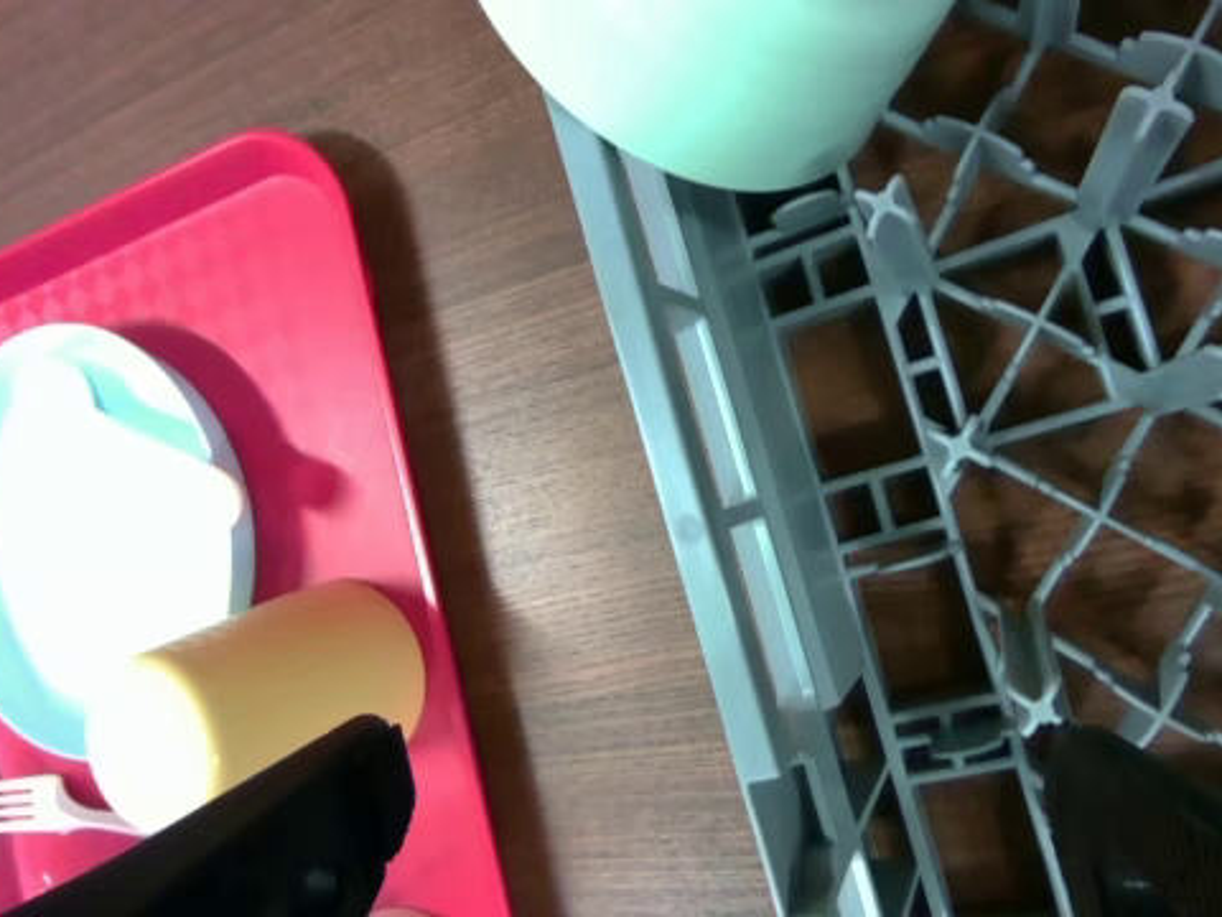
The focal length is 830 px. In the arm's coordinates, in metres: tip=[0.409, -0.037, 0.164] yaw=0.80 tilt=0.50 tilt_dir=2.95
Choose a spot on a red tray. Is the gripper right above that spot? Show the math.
Red tray: pixel (207, 263)
Where the gripper would land: (878, 567)
Error right in the picture ≈ -0.280 m
Error up in the picture ≈ 0.110 m
Picture right, in the arm's axes = (cos(yaw), sin(yaw)) = (cos(0.80), sin(0.80)) = (0.697, 0.717)
Picture up, in the arm's axes = (-sin(yaw), cos(yaw)) = (-0.717, 0.697)
Move = error right × picture right + error up × picture up = -0.280 × (0.697, 0.717) + 0.110 × (-0.717, 0.697) = (-0.274, -0.124) m
Goal = tip + move = (0.409, -0.037) + (-0.274, -0.124) = (0.135, -0.161) m
Length of the move = √((-0.274)² + (-0.124)²) = 0.301 m
Lined up (within 0.02 m)? 0.301 ≥ 0.02, so no
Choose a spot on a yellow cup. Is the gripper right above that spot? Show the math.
Yellow cup: pixel (222, 699)
Where the gripper would land: (878, 567)
Error right in the picture ≈ -0.189 m
Error up in the picture ≈ -0.041 m
Picture right, in the arm's axes = (cos(yaw), sin(yaw)) = (cos(0.80), sin(0.80)) = (0.697, 0.717)
Picture up, in the arm's axes = (-sin(yaw), cos(yaw)) = (-0.717, 0.697)
Move = error right × picture right + error up × picture up = -0.189 × (0.697, 0.717) + (-0.041) × (-0.717, 0.697) = (-0.102, -0.164) m
Goal = tip + move = (0.409, -0.037) + (-0.102, -0.164) = (0.307, -0.201) m
Length of the move = √((-0.102)² + (-0.164)²) = 0.193 m
Lined up (within 0.02 m)? 0.193 ≥ 0.02, so no
